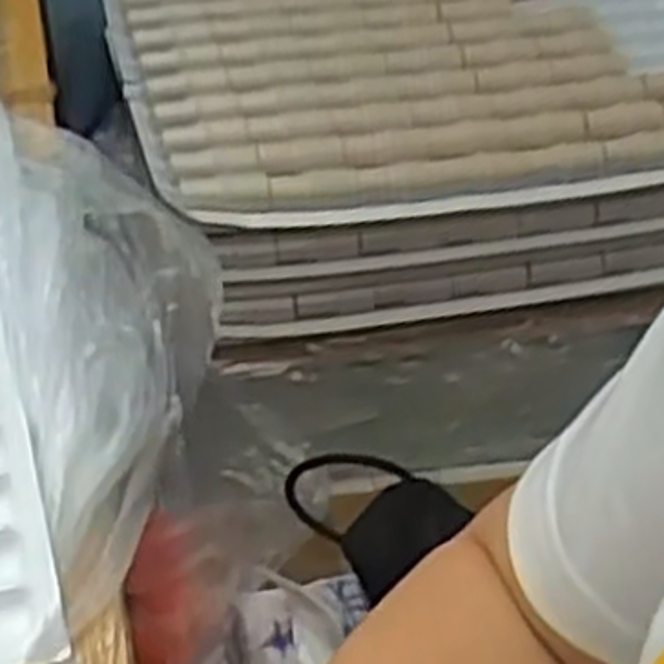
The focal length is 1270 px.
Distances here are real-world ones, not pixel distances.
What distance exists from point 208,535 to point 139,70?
35.9 centimetres

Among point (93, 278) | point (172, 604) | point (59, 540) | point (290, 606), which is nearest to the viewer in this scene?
point (59, 540)

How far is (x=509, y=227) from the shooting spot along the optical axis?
2.905 feet

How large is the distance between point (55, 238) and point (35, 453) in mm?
114

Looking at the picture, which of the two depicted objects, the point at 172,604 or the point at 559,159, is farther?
the point at 559,159

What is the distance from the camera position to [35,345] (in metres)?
0.544

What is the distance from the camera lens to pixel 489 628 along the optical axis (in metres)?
0.377

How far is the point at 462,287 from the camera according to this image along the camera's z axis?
920mm

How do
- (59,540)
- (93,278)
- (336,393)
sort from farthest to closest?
(336,393) → (93,278) → (59,540)

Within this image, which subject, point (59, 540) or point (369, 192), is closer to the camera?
point (59, 540)

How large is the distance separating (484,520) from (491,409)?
0.596m

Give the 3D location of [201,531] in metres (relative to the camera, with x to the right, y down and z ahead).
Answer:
(-0.077, 0.119, 0.745)

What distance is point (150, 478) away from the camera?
522 millimetres

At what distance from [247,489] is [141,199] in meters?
0.338

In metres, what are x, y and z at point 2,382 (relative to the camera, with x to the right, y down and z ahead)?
(-0.140, 0.022, 0.546)

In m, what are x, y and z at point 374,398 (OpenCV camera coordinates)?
(0.032, 0.051, 0.956)

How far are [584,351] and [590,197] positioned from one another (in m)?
0.128

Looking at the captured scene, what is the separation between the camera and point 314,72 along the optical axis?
0.922 metres

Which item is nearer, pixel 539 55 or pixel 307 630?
pixel 307 630

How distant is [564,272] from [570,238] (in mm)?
33

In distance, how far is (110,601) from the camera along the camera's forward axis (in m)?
0.483

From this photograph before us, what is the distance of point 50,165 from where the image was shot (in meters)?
0.662

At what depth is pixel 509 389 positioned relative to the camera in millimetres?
960
